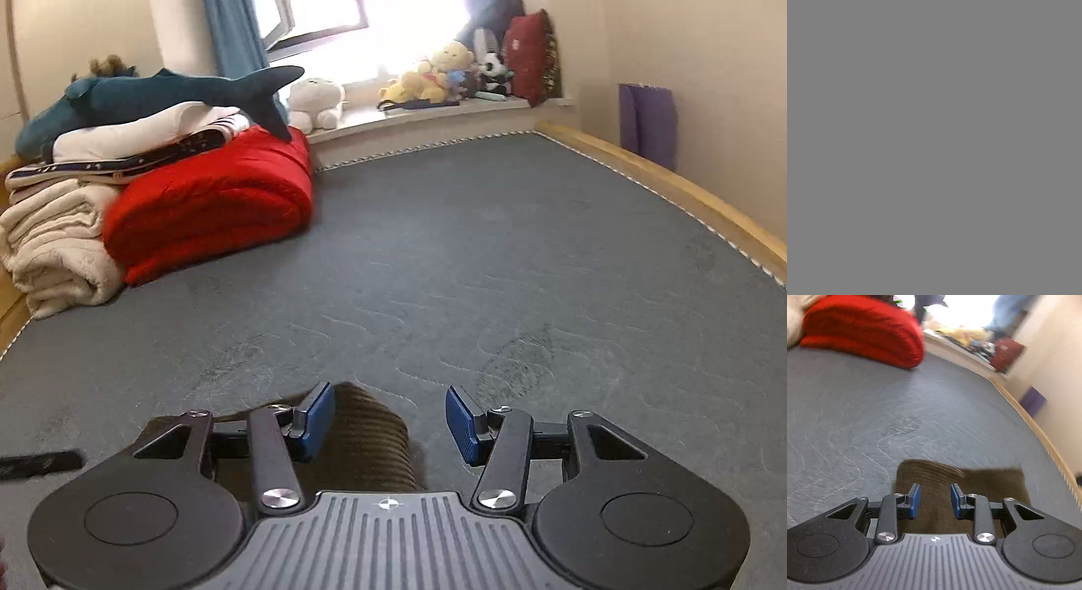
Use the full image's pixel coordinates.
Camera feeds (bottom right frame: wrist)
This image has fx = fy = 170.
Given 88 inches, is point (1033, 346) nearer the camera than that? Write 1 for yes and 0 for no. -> 1
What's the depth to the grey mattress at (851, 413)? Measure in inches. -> 16.9 inches
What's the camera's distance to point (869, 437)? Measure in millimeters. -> 405 millimeters
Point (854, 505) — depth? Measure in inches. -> 3.5 inches
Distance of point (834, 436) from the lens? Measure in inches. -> 13.9 inches
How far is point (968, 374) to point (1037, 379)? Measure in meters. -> 0.773 meters
